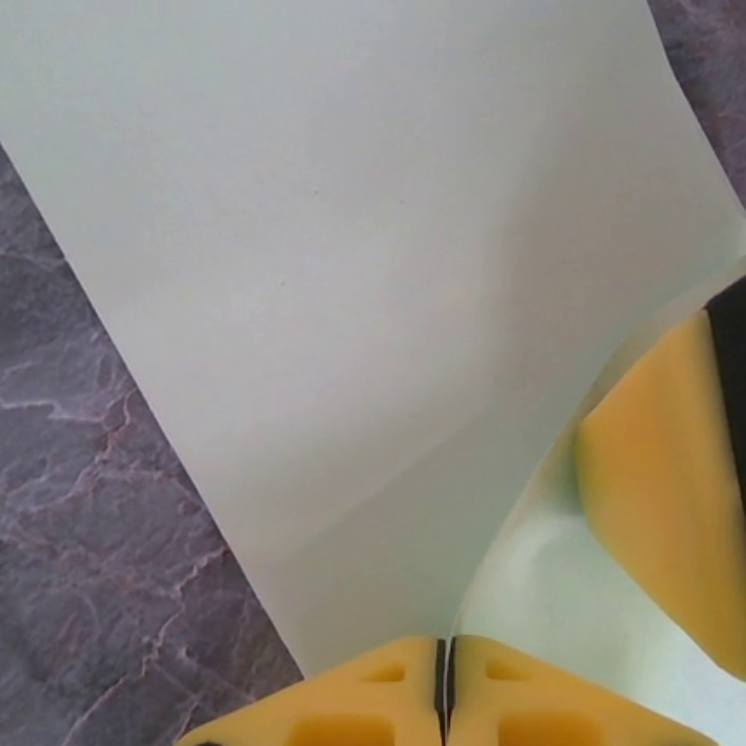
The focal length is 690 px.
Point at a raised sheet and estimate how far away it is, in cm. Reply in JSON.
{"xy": [355, 263], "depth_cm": 9.8}
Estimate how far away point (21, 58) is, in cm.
9.1
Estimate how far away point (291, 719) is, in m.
0.069
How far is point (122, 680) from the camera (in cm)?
8.8
